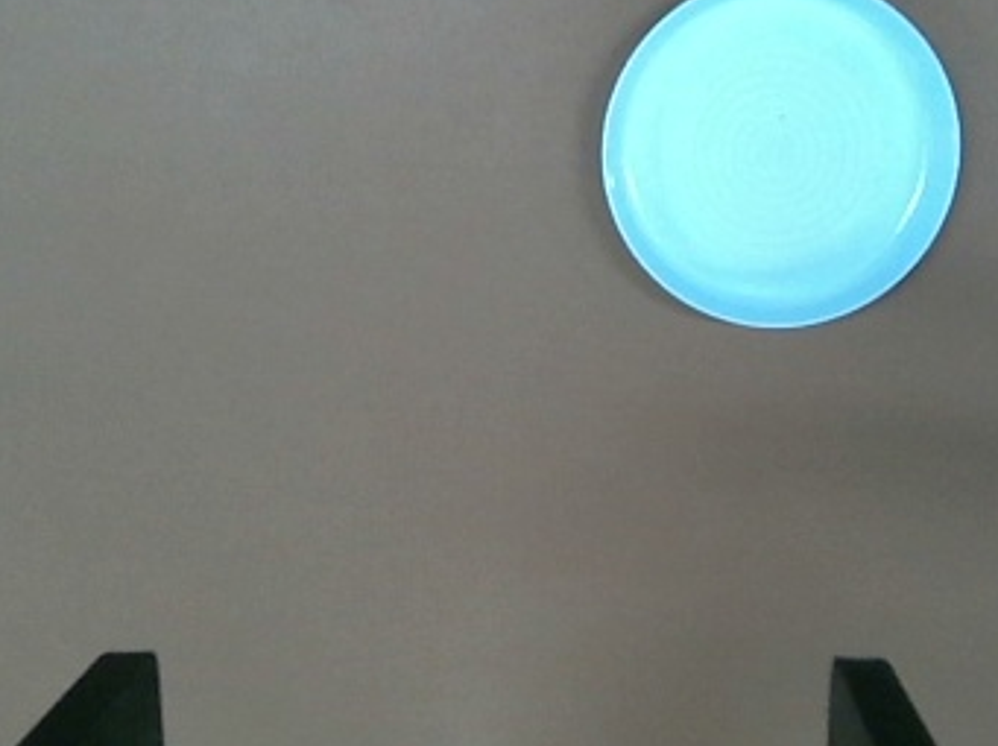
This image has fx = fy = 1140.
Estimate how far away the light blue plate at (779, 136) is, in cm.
59.6
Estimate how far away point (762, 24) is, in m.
0.595
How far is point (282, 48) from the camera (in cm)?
62.1
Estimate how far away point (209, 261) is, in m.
0.643
